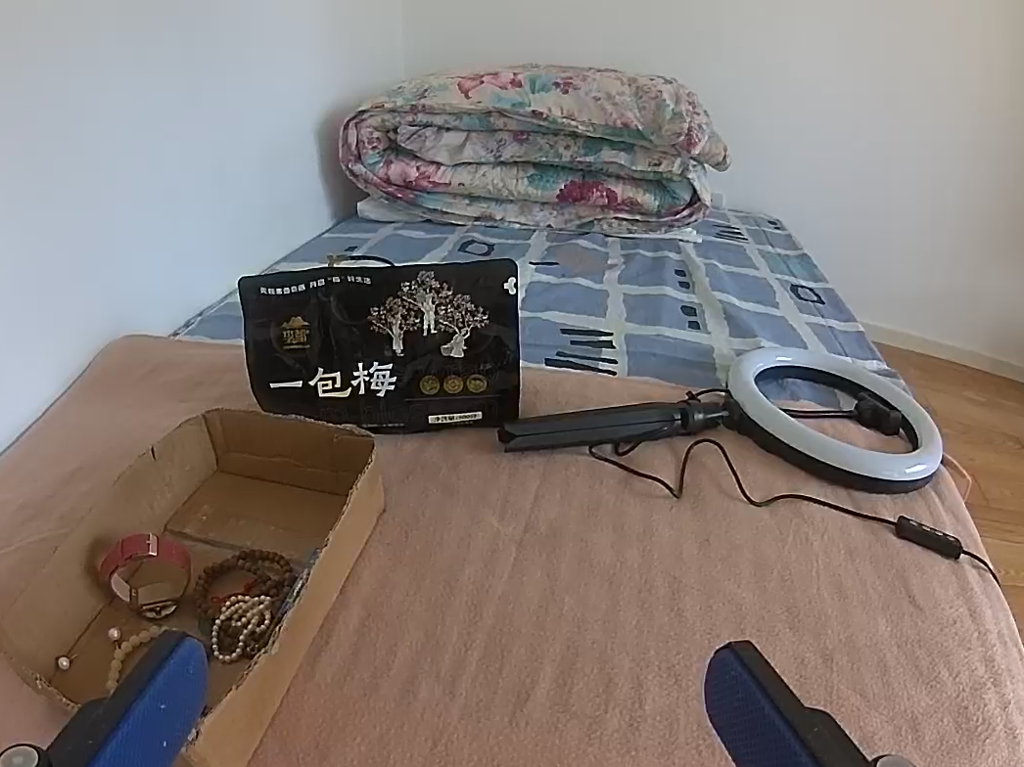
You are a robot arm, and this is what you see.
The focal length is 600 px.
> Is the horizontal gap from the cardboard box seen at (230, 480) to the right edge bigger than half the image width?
yes
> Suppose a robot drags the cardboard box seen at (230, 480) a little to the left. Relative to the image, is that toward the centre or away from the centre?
away from the centre
